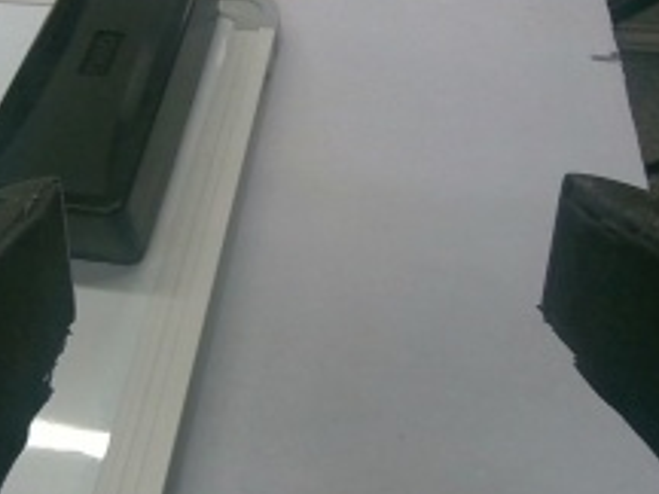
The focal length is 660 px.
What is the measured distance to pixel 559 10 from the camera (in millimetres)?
283

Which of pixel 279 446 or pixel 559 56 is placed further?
pixel 559 56

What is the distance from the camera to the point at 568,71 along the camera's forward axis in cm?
26.1

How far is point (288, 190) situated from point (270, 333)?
5.3cm

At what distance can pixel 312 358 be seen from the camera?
18.7 cm

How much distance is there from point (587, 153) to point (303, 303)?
11.5 centimetres

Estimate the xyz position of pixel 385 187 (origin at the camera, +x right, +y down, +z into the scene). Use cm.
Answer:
(1.8, -2.0, 22.4)

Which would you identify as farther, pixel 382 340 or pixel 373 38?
pixel 373 38

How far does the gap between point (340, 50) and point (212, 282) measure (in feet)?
0.393

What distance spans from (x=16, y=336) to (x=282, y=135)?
16.6 centimetres

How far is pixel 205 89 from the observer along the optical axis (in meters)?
0.234

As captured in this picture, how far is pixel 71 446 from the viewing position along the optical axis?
0.165 m

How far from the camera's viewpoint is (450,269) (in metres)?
0.207

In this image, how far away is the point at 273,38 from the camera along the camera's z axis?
0.250 m

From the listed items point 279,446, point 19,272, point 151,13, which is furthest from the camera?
point 151,13

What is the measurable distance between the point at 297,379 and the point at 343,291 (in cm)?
3.1

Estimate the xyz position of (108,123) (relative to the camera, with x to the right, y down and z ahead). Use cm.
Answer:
(-6.5, -3.6, 18.7)

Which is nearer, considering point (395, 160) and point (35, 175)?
point (35, 175)

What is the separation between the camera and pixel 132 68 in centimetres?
20.1

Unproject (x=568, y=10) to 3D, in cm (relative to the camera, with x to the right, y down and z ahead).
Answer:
(9.9, -9.9, 28.4)

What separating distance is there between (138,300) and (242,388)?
40 millimetres

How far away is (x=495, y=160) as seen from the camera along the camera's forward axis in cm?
23.3

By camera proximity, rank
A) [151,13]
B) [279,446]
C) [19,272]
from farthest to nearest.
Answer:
[151,13] → [279,446] → [19,272]
